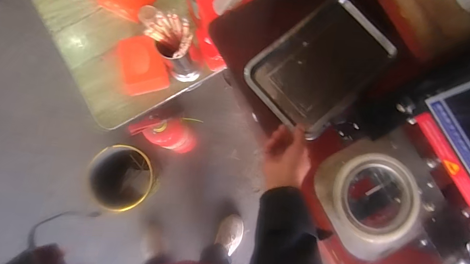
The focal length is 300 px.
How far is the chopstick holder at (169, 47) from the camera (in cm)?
83.7
